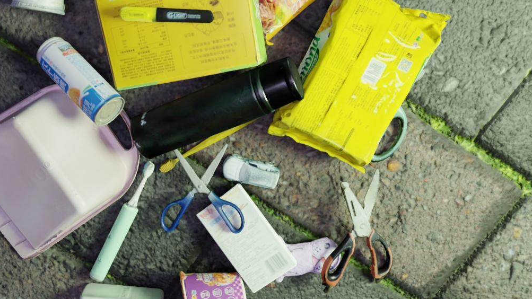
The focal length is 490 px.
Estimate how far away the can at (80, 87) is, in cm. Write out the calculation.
Edge pixels: (42, 43), (116, 118)
Real size across the view: about 14.8 cm
Size in the image = sqrt((116 - 42)^2 + (118 - 43)^2) = 105 px
Depth = focal length * real size / size in the image = 490 * 14.8 / 105 = 69.1 cm
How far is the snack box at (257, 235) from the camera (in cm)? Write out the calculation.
Edge pixels: (221, 197), (279, 277)
Real size across the view: about 15.8 cm
Size in the image = sqrt((279 - 221)^2 + (277 - 197)^2) = 99 px
Depth = focal length * real size / size in the image = 490 * 15.8 / 99 = 78.2 cm
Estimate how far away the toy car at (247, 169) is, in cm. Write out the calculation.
Edge pixels: (222, 164), (279, 177)
Real size across the view: about 9.0 cm
Size in the image = sqrt((279 - 222)^2 + (177 - 164)^2) = 58 px
Depth = focal length * real size / size in the image = 490 * 9.0 / 58 = 76.0 cm
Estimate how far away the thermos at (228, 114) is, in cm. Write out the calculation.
Edge pixels: (134, 141), (299, 74)
Real size across the view: about 25.2 cm
Size in the image = sqrt((299 - 134)^2 + (141 - 74)^2) = 178 px
Depth = focal length * real size / size in the image = 490 * 25.2 / 178 = 69.4 cm
